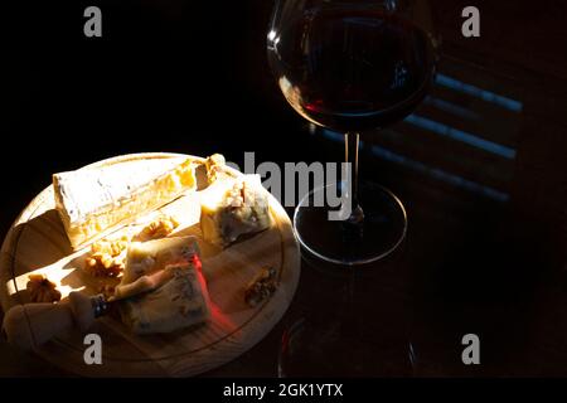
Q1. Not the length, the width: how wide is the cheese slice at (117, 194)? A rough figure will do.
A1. 4 centimetres.

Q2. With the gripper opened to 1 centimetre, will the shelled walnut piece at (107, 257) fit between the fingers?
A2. No.

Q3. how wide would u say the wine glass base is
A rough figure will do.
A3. 8 centimetres.

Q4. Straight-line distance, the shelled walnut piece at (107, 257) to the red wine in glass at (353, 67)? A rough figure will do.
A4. 21 centimetres.

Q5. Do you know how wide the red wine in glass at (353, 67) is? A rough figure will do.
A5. 10 centimetres.

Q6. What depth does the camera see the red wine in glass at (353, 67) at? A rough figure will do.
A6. 100 centimetres.

